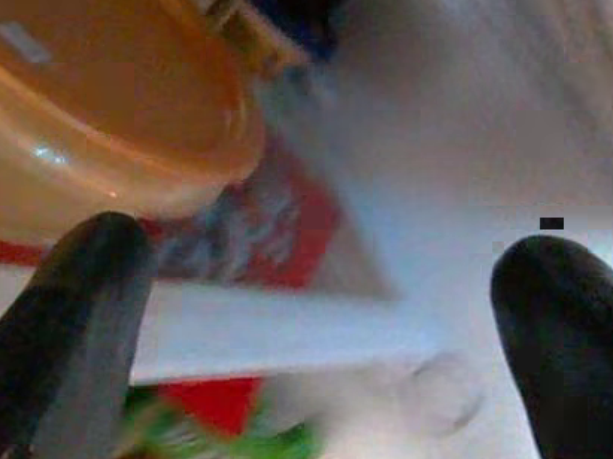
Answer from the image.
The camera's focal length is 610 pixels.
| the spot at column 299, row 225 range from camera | 41.6 cm |
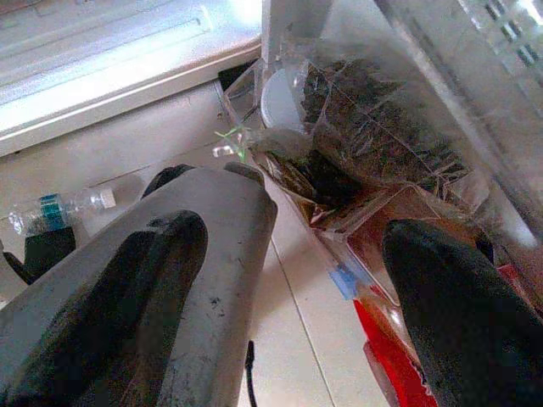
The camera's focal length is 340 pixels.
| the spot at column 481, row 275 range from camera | 6.8 cm |
